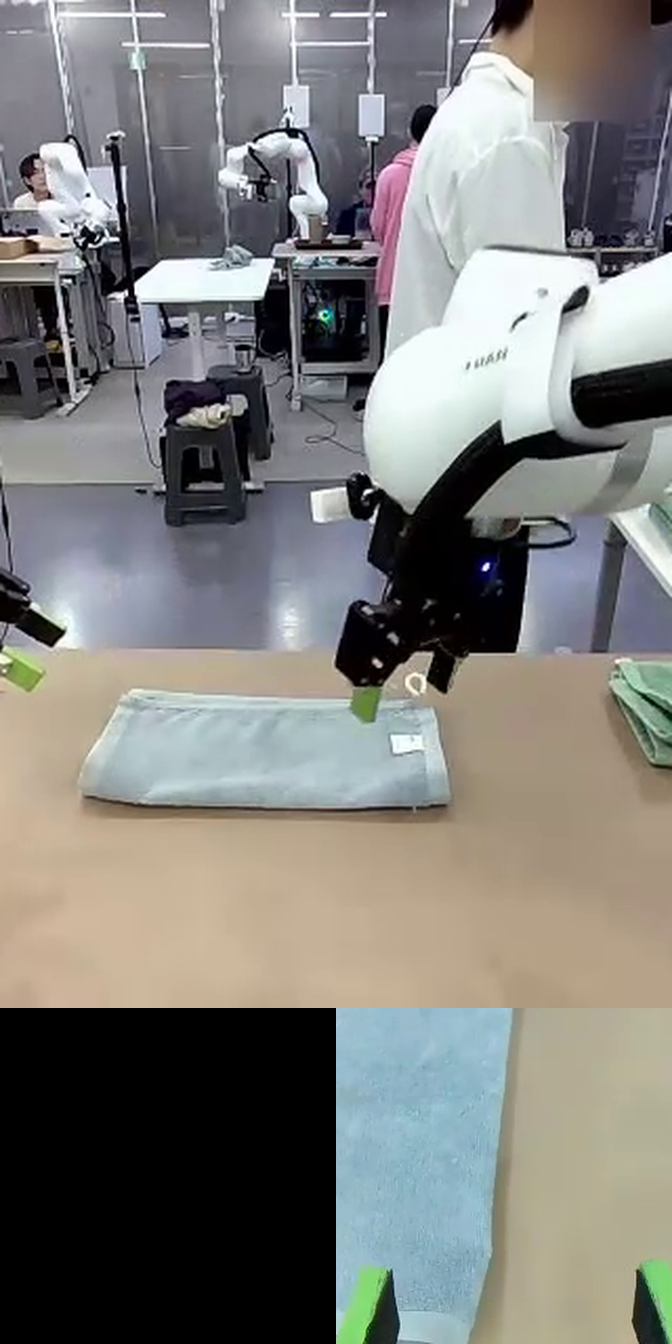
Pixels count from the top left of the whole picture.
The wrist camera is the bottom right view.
distance camera the blue-grey towel at column 375, row 1147
The camera is 36.4 cm from the blue-grey towel at column 375, row 1147.
How far does the camera sit from pixel column 551, row 1069?
Around 40.3 cm.
how far away is pixel column 345, row 1053 from the camera in this shot
39.7 cm or so.
